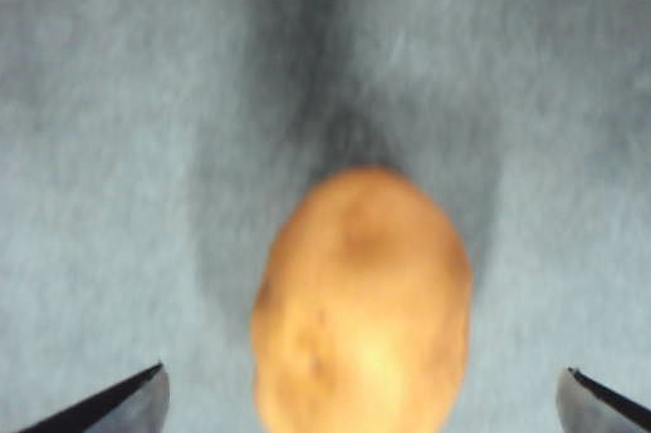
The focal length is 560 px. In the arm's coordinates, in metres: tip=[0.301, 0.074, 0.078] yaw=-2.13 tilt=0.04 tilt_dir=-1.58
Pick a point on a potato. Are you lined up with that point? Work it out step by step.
Potato: pixel (363, 335)
Spot straight below the gripper: (371, 364)
Offset right in the picture: about -0.002 m
Offset up in the picture: about 0.007 m
Picture right, in the arm's axes = (cos(yaw), sin(yaw)) = (cos(-2.13), sin(-2.13)) = (-0.531, -0.848)
Picture up, in the arm's axes = (-sin(yaw), cos(yaw)) = (0.848, -0.531)
Move = offset right * picture right + offset up * picture up = -0.002 * (-0.531, -0.848) + 0.007 * (0.848, -0.531) = (0.007, -0.002) m
Goal = tip + move = (0.301, 0.074) + (0.007, -0.002) = (0.308, 0.072) m
Distance to move = sqrt(0.007^2 + (-0.002)^2) = 0.007 m
Lined up (within 0.02 m)? 0.007 < 0.02, so yes
